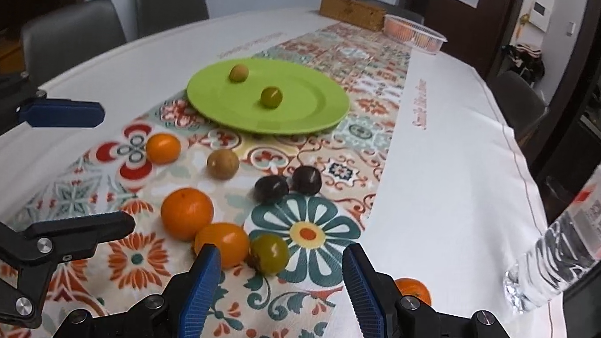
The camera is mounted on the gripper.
On a mirror-reversed display of this view, which side of the green round fruit at (268,257) would the smaller orange at (162,146) show up on, left or right? Right
If you trim the photo inward from its left edge, which gets cut off first, the smaller orange at (162,146) or the green round fruit at (268,257)? The smaller orange
